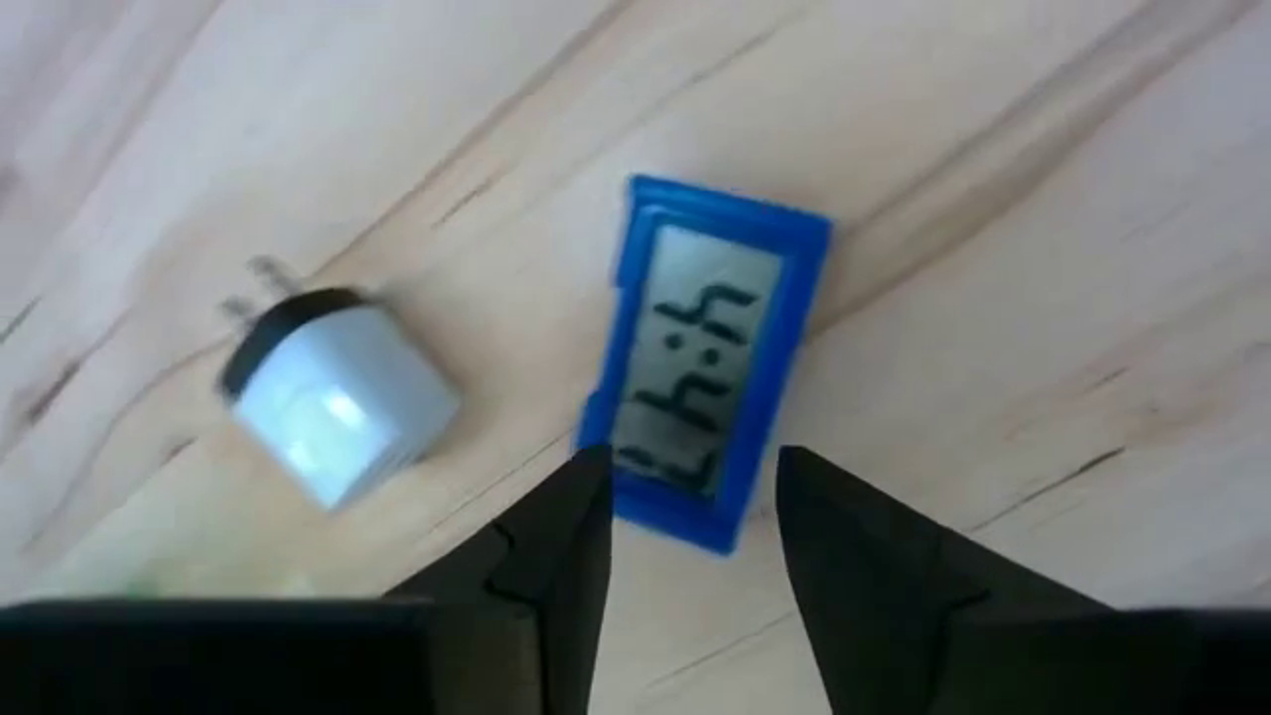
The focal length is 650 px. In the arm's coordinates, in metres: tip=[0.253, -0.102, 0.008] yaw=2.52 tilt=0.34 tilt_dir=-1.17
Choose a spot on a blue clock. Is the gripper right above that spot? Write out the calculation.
Blue clock: pixel (721, 259)
Where the gripper would land: (706, 461)
Error right in the image: about 0.002 m
Error up in the image: about 0.036 m
Image right, in the arm's axes = (cos(yaw), sin(yaw)) = (cos(2.52), sin(2.52)) = (-0.813, 0.582)
Image up, in the arm's axes = (-sin(yaw), cos(yaw)) = (-0.582, -0.813)
Move = error right * image right + error up * image up = 0.002 * (-0.813, 0.582) + 0.036 * (-0.582, -0.813) = (-0.023, -0.028) m
New position = tip + move = (0.253, -0.102) + (-0.023, -0.028) = (0.230, -0.130) m
Length of the move = sqrt((-0.023)^2 + (-0.028)^2) = 0.036 m
Lined up (within 0.02 m)? 0.036 >= 0.02, so no
